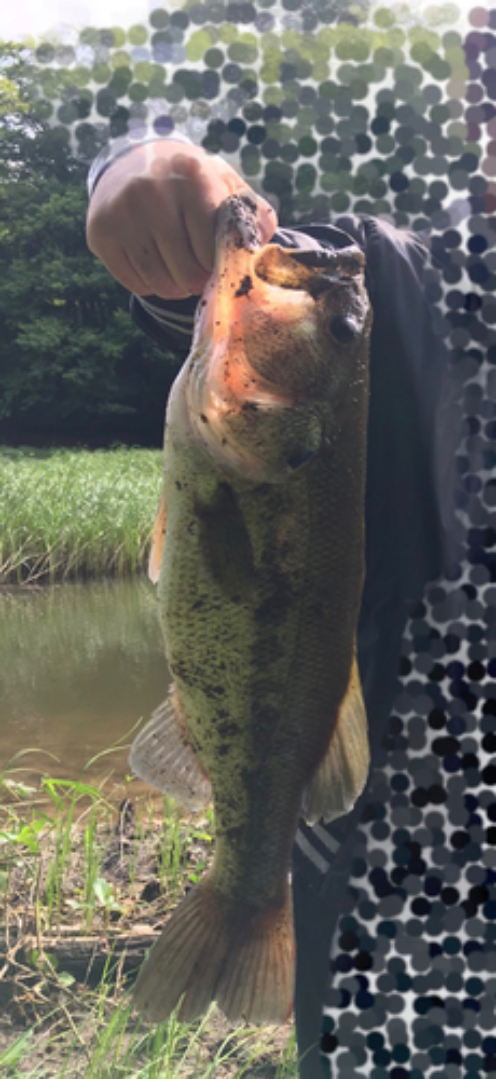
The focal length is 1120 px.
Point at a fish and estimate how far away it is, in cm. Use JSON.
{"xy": [259, 607], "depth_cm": 60.6}
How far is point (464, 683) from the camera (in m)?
0.73
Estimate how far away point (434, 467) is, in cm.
69.5
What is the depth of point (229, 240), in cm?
54.0
